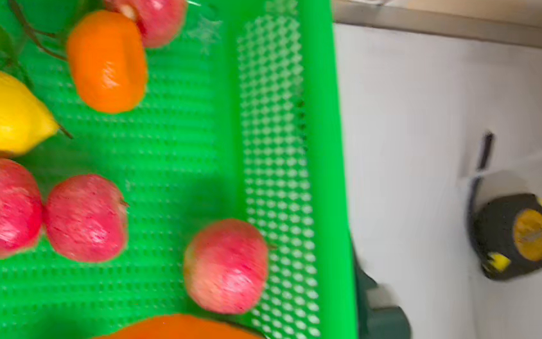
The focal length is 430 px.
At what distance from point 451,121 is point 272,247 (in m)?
0.253

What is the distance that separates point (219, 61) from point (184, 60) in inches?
1.11

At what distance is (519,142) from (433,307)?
0.192 meters

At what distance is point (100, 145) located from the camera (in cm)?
30.9

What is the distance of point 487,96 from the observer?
502 mm

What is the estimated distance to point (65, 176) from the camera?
0.956ft

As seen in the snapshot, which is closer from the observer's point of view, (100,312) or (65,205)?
(65,205)

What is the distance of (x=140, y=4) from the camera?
0.992 ft

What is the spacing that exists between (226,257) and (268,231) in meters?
0.051

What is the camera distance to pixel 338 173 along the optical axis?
281 mm

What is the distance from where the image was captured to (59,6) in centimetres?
32.3

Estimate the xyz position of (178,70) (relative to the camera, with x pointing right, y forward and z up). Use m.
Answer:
(-0.076, 0.352, 0.072)

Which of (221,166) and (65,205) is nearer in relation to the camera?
(65,205)

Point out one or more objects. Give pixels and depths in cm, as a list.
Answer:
- green basket [270, 135]: 32.2 cm

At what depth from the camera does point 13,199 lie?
22.6cm

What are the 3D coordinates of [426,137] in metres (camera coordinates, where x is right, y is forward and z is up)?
(0.138, 0.456, 0.022)

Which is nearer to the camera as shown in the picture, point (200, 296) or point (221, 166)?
point (200, 296)

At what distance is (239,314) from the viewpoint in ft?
1.028
